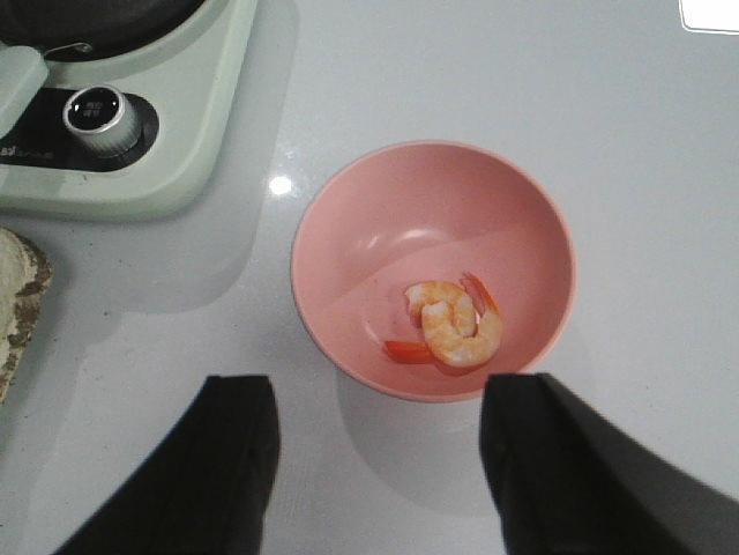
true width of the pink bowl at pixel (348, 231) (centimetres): 13.3
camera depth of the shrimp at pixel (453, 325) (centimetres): 29.8
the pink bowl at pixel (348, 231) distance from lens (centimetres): 30.7
